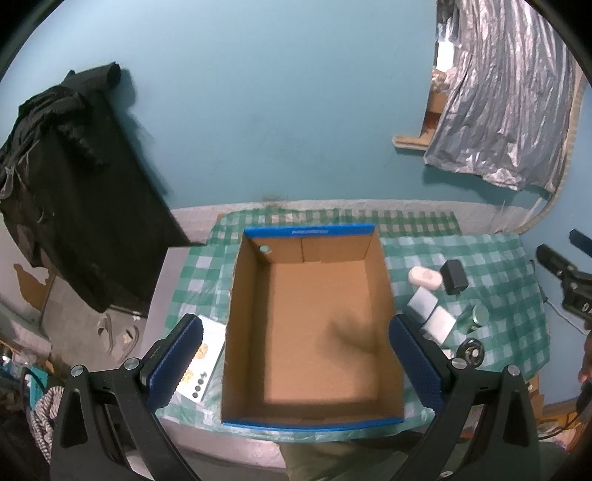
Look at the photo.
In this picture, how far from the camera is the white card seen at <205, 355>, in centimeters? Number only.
36.0
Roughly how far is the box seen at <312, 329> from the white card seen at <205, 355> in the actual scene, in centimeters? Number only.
20.3
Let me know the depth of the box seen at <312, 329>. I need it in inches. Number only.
15.0
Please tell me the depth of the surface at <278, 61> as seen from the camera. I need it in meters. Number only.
0.491
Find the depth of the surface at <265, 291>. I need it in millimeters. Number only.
430
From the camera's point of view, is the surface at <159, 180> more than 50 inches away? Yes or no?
no
